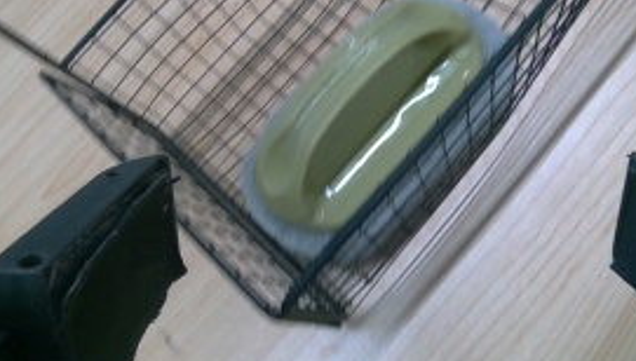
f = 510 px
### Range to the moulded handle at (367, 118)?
19.7 cm

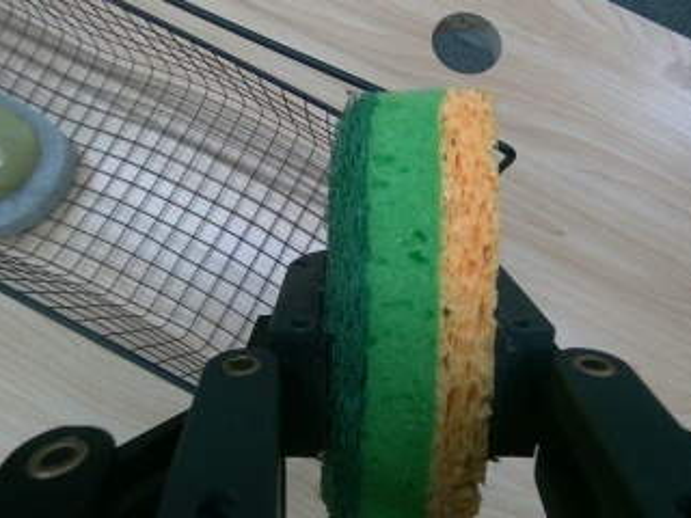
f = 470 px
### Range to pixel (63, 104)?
30.4 cm

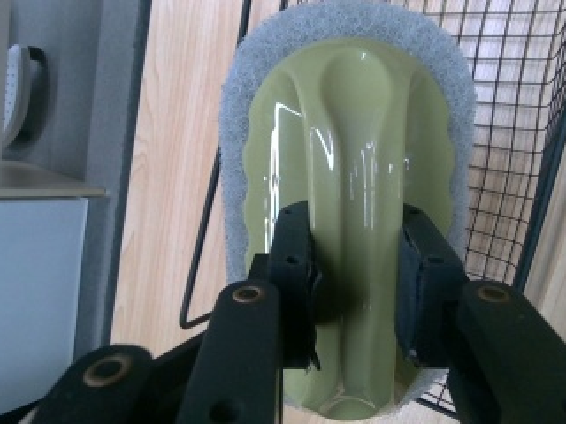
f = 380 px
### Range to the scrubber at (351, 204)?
8.5 cm

